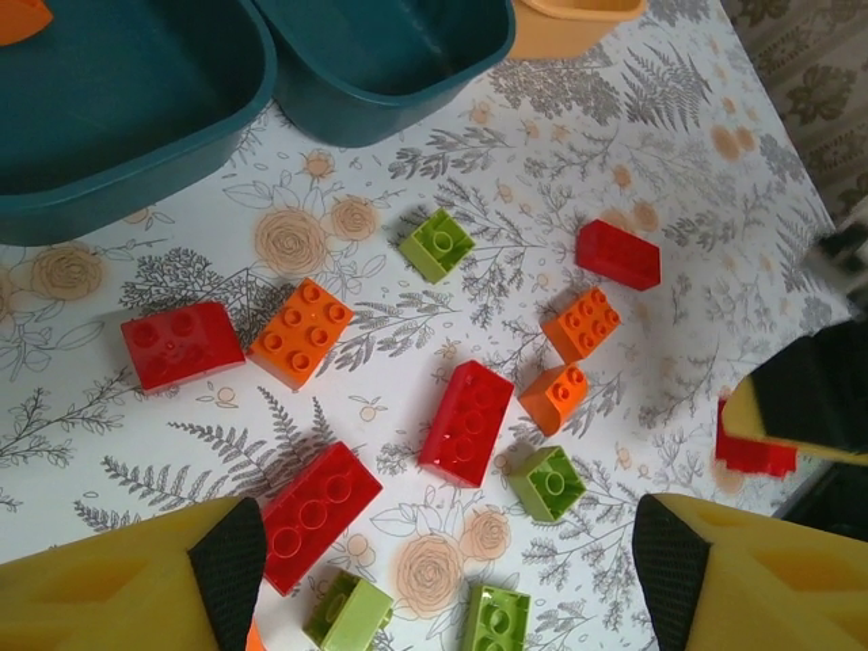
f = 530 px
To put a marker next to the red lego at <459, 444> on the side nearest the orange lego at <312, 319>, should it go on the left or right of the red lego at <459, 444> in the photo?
left
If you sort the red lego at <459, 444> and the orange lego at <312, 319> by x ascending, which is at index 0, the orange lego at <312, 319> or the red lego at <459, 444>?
the orange lego
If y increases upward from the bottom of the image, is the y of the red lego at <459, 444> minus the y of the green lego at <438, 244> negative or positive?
negative
